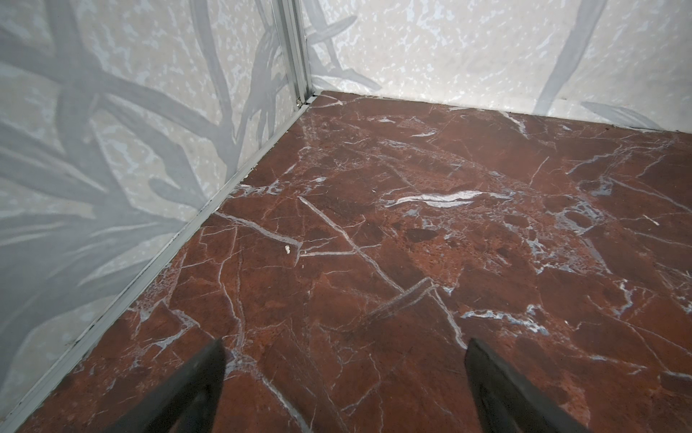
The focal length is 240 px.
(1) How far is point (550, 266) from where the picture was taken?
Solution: 19.5 cm from the camera.
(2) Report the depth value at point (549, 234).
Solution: 21.3 cm, roughly.
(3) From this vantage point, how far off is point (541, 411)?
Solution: Point (541, 411) sits about 6.0 cm away.
